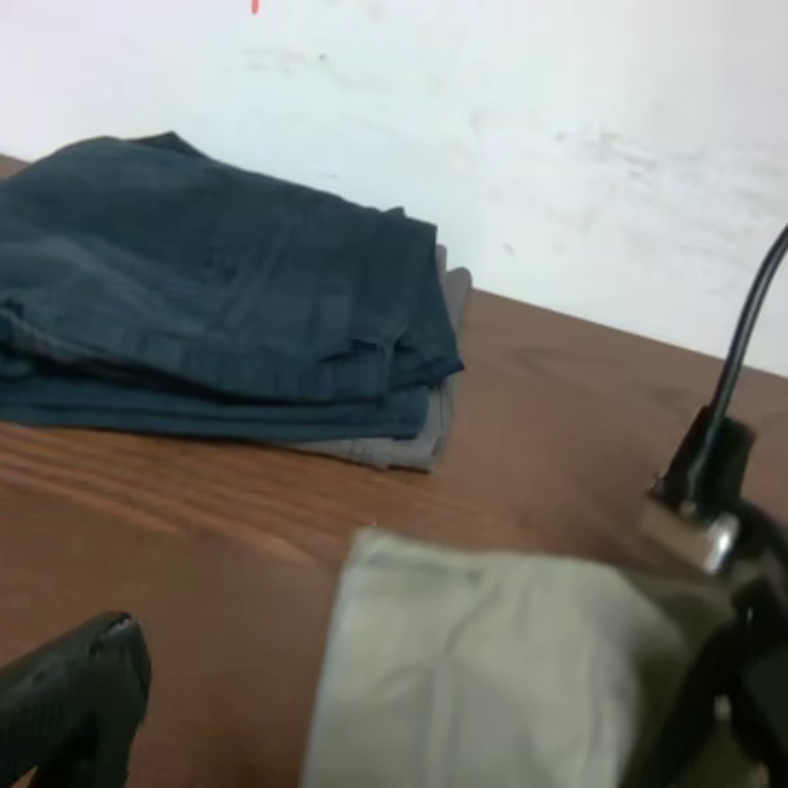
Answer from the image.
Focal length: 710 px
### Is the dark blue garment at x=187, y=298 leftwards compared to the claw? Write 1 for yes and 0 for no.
1

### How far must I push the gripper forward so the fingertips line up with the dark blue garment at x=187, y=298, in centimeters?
29.4 centimeters

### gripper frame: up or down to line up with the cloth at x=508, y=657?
down

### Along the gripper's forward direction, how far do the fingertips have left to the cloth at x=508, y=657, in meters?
0.145 meters

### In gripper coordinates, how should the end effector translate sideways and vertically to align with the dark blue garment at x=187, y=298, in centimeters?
left: 16.1 centimeters, then down: 4.9 centimeters

